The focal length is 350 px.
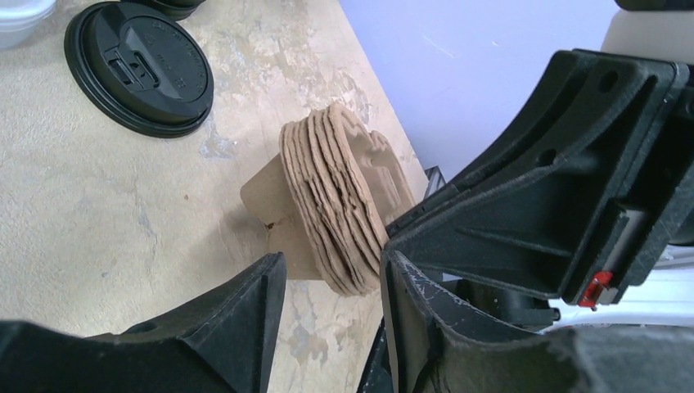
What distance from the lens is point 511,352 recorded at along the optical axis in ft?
0.135

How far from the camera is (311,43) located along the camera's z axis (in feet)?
1.373

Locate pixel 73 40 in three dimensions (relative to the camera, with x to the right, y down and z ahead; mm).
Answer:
(-157, -89, 195)

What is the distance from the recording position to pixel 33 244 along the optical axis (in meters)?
0.164

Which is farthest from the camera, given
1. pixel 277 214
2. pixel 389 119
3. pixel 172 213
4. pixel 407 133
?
pixel 407 133

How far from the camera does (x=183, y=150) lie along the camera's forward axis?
24.3 centimetres

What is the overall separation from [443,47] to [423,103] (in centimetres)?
9.3

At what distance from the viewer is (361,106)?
0.485 m

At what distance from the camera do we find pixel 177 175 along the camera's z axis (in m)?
0.234

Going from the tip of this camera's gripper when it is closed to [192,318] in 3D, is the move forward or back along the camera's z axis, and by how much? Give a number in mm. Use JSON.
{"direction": "back", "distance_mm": 70}

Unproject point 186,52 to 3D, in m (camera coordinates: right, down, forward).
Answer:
(-0.117, -0.104, 0.246)

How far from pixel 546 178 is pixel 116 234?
219 mm

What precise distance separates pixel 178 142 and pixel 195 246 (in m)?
0.073

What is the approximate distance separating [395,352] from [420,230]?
0.057 m

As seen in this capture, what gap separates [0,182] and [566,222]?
25.5 cm

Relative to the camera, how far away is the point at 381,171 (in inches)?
9.98

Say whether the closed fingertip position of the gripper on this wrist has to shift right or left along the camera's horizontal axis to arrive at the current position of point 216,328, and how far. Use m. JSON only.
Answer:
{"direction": "left", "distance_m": 0.021}

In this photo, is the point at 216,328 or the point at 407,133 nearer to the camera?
the point at 216,328

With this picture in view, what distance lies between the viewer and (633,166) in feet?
0.422

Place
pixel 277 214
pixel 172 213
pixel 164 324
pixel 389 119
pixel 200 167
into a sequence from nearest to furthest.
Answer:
pixel 164 324 → pixel 277 214 → pixel 172 213 → pixel 200 167 → pixel 389 119

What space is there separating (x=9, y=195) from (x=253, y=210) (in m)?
0.111

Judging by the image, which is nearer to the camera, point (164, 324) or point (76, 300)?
point (164, 324)

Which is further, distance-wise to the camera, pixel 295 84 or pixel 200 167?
pixel 295 84

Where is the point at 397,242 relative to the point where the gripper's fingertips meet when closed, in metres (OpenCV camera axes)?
(0.029, -0.005, 0.015)

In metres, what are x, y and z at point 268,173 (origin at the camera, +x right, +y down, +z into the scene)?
(-0.046, -0.015, 0.196)

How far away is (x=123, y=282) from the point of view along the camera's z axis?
19.1cm

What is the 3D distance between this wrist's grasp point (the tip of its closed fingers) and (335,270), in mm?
30
